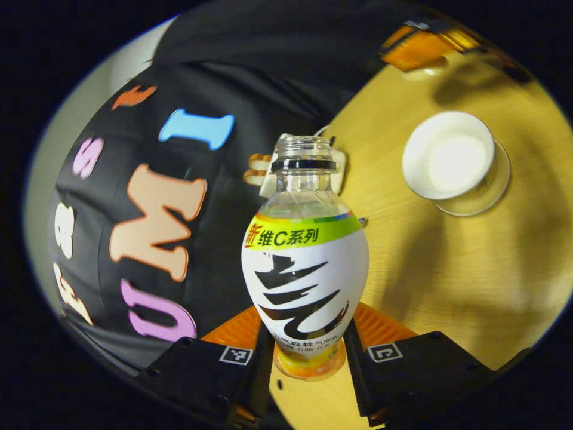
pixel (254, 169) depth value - 51.4 cm
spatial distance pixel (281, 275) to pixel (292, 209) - 3.3 cm
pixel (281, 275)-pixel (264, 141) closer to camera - pixel (281, 275)
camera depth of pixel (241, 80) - 70.3 cm
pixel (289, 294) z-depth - 7.5 cm
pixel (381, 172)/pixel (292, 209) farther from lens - pixel (381, 172)
